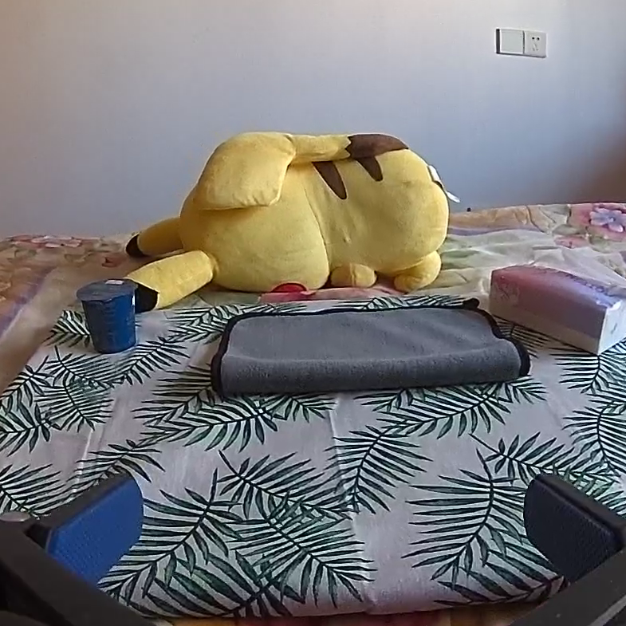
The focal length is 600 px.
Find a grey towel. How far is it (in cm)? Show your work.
Location: (371, 350)
Endpoints: (214, 355), (513, 340)
Span in the image = sqrt((513 - 214)^2 + (355 - 340)^2) = 299 px
Real span ≈ 28.4 cm
Distance from the camera = focal length * real span / span in the image = 600 * 28.4 / 299 = 57.0 cm
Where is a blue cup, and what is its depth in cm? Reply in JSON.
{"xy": [108, 316], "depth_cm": 58.9}
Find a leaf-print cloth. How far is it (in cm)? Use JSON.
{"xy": [348, 468], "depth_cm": 42.8}
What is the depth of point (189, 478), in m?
0.413
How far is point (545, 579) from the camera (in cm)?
31.6
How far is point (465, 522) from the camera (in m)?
0.364
